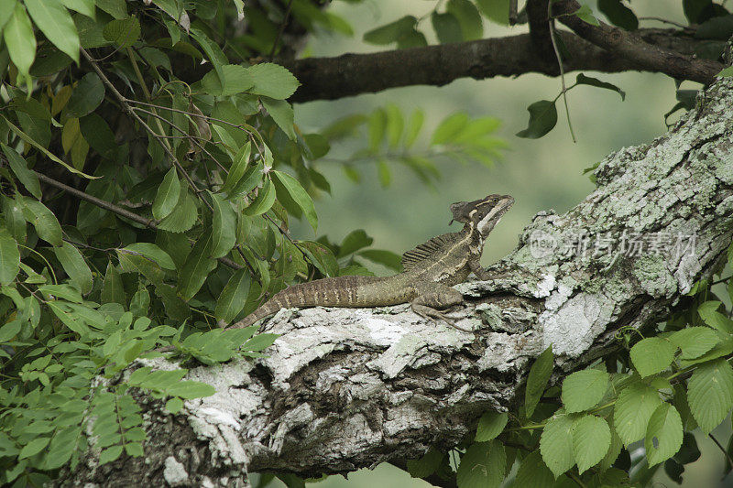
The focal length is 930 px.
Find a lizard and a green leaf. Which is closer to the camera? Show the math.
Lizard: at (414, 277), depth ≈ 95.9 cm
Green leaf: at (538, 380), depth ≈ 80.3 cm
Compare the depths: 80.3 < 95.9
Closer to the camera: green leaf
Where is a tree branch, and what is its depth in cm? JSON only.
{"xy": [477, 65], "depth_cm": 112.4}
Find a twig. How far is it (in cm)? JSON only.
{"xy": [562, 71], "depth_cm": 102.2}
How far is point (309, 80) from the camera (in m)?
1.15
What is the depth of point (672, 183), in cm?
86.1
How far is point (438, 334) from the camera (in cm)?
80.2
